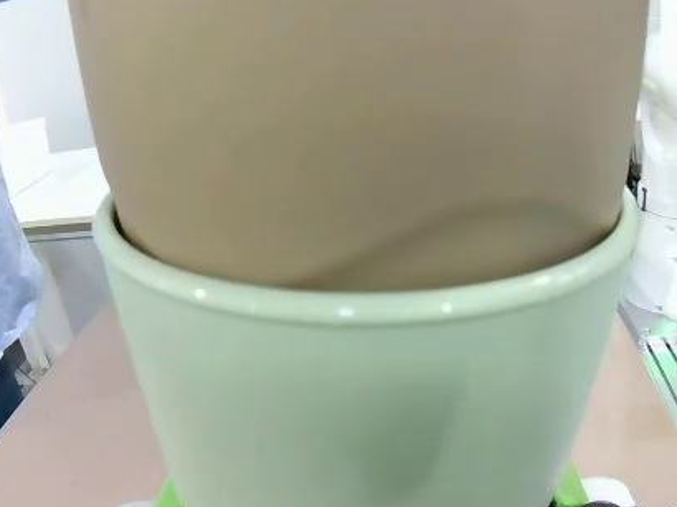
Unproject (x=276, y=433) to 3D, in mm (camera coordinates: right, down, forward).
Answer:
(-7, 20, 66)

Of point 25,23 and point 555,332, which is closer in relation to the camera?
point 555,332

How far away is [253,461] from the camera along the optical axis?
69 millimetres

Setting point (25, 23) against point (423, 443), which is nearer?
point (423, 443)

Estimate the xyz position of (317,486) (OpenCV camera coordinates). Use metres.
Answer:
(-0.002, 0.028, 0.069)

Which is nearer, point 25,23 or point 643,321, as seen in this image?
point 643,321

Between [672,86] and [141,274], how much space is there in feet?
2.579

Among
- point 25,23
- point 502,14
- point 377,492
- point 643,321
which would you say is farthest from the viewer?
point 25,23

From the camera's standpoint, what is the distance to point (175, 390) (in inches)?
2.76

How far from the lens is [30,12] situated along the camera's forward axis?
1797 mm

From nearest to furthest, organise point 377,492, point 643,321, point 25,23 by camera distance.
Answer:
1. point 377,492
2. point 643,321
3. point 25,23

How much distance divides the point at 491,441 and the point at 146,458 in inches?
17.93

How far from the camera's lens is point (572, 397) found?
0.073 meters

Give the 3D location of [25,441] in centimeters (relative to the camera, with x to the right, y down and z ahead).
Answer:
(-28.7, 17.4, 48.1)

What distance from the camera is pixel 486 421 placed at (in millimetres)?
66

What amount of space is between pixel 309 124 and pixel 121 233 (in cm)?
3.2

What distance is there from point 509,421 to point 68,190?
137.7cm

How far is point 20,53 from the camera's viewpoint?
1.761 m

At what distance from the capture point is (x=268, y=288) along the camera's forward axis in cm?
6.0

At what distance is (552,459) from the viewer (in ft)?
0.262

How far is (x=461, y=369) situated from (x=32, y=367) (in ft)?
8.606

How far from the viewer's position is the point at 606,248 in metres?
0.064
